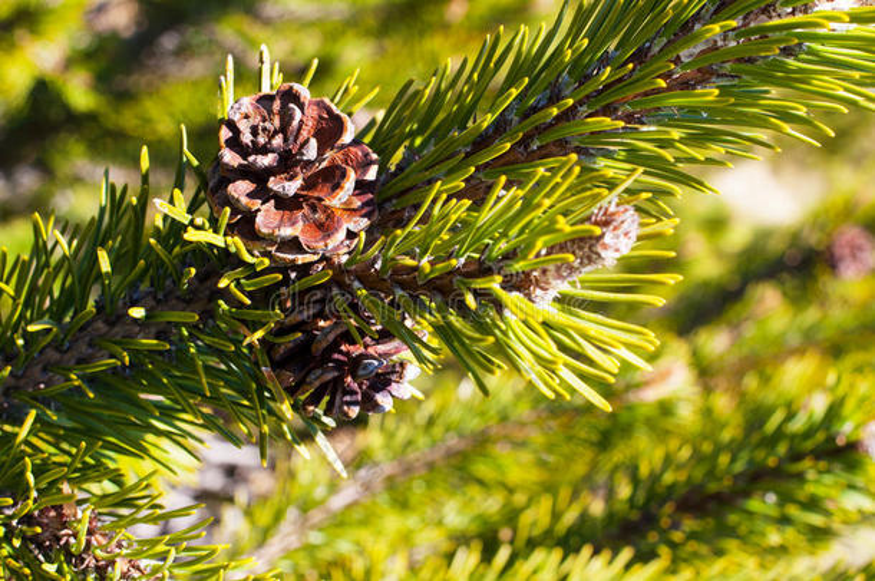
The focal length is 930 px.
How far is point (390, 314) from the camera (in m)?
0.19
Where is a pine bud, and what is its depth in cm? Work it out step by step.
Location: (584, 253)
Edges: (525, 296), (637, 214)
Span in pixels = √((637 - 525)² + (296 - 214)²) = 139 px
True span ≈ 2.6 cm
Depth = focal length · true span / span in pixels = 930 · 2.6 / 139 = 17.4 cm
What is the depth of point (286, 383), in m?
0.20
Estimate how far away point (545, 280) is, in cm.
18.3
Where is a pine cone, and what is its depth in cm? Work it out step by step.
Location: (293, 175)
Edges: (246, 98), (339, 253)
Span in pixels = √((339 - 246)² + (253 - 98)²) = 181 px
True span ≈ 3.8 cm
Depth = focal length · true span / span in pixels = 930 · 3.8 / 181 = 19.5 cm
